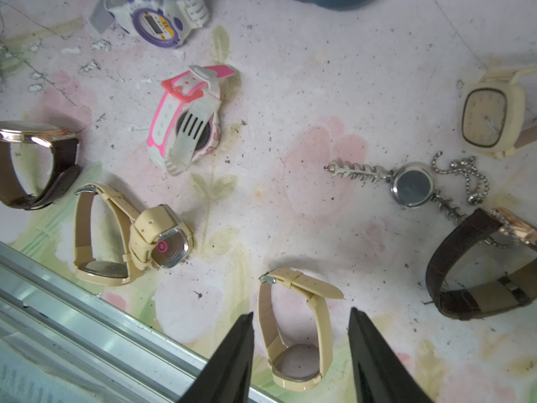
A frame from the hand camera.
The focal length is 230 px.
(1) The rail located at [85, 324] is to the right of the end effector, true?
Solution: No
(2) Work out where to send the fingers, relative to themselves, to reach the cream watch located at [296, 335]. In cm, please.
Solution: 0.3cm to the left, then 7.6cm down, then 4.7cm forward
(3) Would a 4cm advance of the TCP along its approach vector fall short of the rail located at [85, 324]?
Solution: Yes
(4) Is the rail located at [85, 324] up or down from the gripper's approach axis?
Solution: Down
